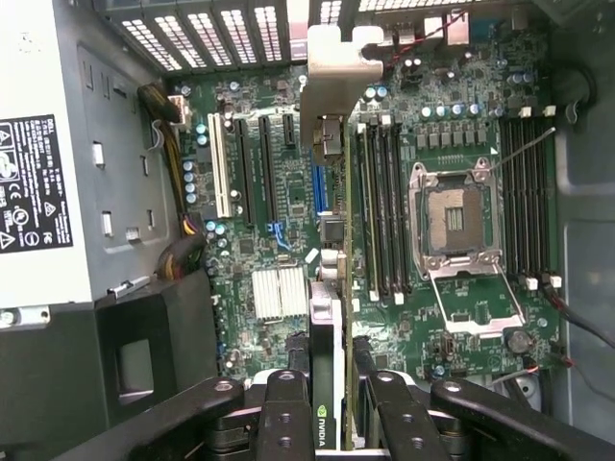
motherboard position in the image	(245, 250)
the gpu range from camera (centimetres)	13.0
